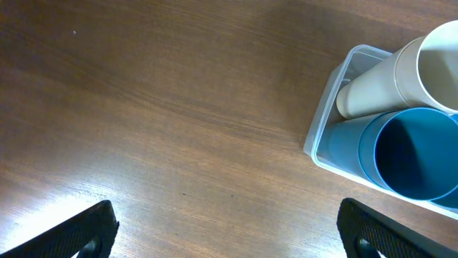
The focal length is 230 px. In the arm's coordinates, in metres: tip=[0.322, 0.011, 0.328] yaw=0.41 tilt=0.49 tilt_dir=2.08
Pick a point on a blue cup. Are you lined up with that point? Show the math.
Blue cup: at (408, 151)
Going straight down, the gripper lands at: (238, 153)
Offset right in the image ≈ 0.213 m
Offset up in the image ≈ 0.014 m
Image right, in the arm's axes = (cos(yaw), sin(yaw)) = (cos(0.41), sin(0.41)) = (0.917, 0.399)
Image up, in the arm's axes = (-sin(yaw), cos(yaw)) = (-0.399, 0.917)
Move = offset right × image right + offset up × image up = 0.213 × (0.917, 0.399) + 0.014 × (-0.399, 0.917) = (0.190, 0.098) m
Target = tip + move = (0.322, 0.011) + (0.190, 0.098) = (0.512, 0.109) m
Distance to move = √(0.190² + 0.098²) = 0.214 m
Lined up (within 0.02 m)? 0.214 ≥ 0.02, so no
